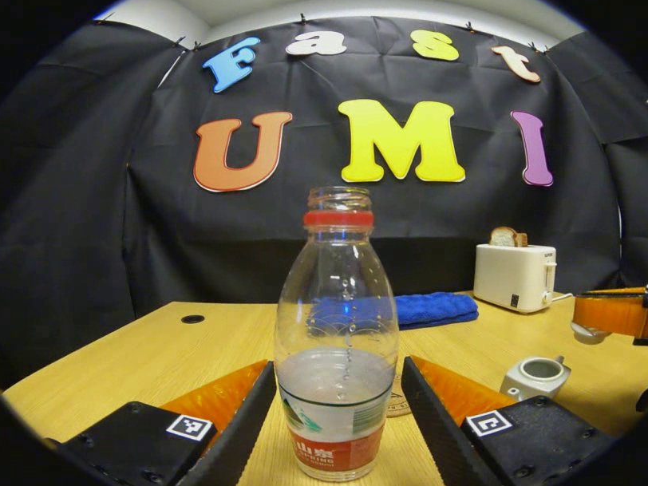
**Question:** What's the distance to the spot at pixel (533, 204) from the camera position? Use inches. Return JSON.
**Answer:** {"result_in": 22.0}

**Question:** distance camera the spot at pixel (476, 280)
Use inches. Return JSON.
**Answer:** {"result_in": 21.7}

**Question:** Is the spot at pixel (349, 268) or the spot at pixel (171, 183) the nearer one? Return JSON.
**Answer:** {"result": "spot at pixel (349, 268)"}

